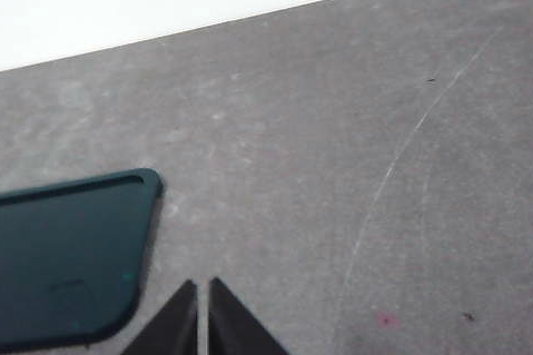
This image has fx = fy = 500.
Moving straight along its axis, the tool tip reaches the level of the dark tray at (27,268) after 19.2 cm.
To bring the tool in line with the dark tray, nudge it left.
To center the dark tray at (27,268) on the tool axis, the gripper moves 11.8 cm to the left and 11.1 cm down.
